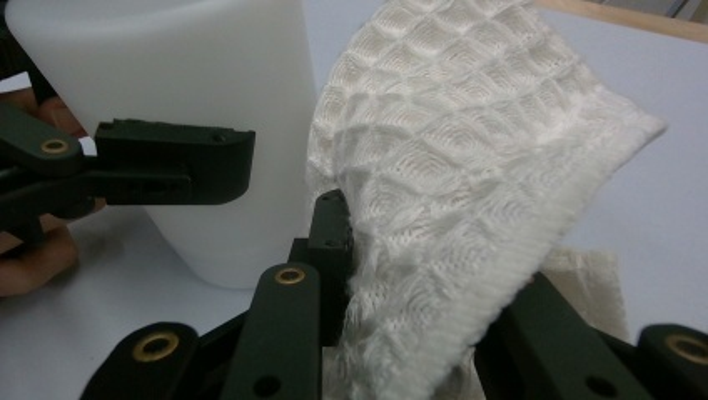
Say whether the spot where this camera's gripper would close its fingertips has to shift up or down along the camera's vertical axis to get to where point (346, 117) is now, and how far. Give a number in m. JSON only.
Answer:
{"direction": "up", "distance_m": 0.030}

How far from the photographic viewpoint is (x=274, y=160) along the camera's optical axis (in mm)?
123

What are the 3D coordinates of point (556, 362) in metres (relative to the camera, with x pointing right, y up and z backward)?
(0.030, -0.024, -0.053)

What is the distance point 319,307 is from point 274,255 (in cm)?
10.5

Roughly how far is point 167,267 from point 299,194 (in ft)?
0.287

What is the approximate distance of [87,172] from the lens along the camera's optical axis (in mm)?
88

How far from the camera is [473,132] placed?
0.082 m

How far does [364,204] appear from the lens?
8.6 cm

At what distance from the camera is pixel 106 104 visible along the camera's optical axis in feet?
0.346

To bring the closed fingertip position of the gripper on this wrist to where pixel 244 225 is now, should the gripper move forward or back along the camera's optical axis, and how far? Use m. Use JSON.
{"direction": "forward", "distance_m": 0.034}

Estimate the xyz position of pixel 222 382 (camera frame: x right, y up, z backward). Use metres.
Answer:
(-0.022, -0.032, -0.062)

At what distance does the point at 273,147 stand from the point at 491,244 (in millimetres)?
79

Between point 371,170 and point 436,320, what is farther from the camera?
point 371,170

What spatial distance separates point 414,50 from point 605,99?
0.047m

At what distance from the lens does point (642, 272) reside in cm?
16.1

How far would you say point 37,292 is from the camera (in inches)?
7.09

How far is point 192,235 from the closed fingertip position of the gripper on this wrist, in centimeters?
8.1

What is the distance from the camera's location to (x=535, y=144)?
0.080 metres

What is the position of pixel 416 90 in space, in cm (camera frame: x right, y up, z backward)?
(1.6, 2.7, -9.1)

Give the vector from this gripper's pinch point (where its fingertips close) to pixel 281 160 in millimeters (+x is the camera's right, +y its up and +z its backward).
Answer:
(-34, 20, -14)

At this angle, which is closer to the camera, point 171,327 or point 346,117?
point 171,327

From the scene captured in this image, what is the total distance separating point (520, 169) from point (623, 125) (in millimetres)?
26

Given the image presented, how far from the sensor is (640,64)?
0.890 ft

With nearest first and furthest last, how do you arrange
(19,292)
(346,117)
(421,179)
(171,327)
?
(171,327)
(421,179)
(346,117)
(19,292)

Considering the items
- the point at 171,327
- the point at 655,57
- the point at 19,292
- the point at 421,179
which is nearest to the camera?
the point at 171,327

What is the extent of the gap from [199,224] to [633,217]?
0.671 feet

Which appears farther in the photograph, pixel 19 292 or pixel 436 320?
pixel 19 292
